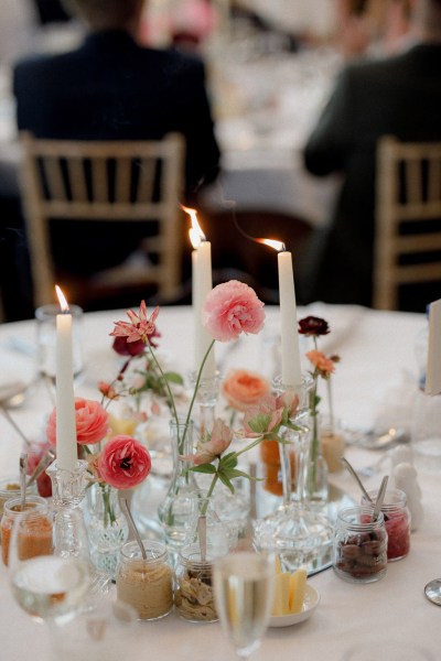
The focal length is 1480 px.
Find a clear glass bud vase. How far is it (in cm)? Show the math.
Position in the image: (180, 489)
Edges: (173, 557), (184, 421)
Apparent size = sqrt((184 - 173)^2 + (557 - 421)^2) = 136 px
True size: about 15.8 cm
Distance from the camera = focal length * true size / apparent size = 1480 * 15.8 / 136 = 171.9 cm
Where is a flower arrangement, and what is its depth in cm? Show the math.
Position in the image: (316, 371)
Edges: (314, 488), (316, 318)
Apparent size = sqrt((316 - 314)^2 + (488 - 318)^2) = 170 px
True size: about 20.3 cm
Distance from the camera = focal length * true size / apparent size = 1480 * 20.3 / 170 = 176.7 cm
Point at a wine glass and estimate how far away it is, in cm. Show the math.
Position in the image: (44, 571)
Edges: (20, 512), (65, 621)
Apparent size = sqrt((65 - 20)^2 + (621 - 512)^2) = 118 px
True size: about 11.2 cm
Distance from the camera = focal length * true size / apparent size = 1480 * 11.2 / 118 = 140.5 cm
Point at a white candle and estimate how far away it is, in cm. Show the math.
Position in the image: (65, 391)
Edges: (58, 288), (70, 470)
Apparent size = sqrt((70 - 58)^2 + (470 - 288)^2) = 182 px
True size: about 19.4 cm
Distance from the camera = focal length * true size / apparent size = 1480 * 19.4 / 182 = 157.8 cm
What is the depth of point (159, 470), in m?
1.92
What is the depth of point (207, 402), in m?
1.76
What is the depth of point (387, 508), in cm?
167.9
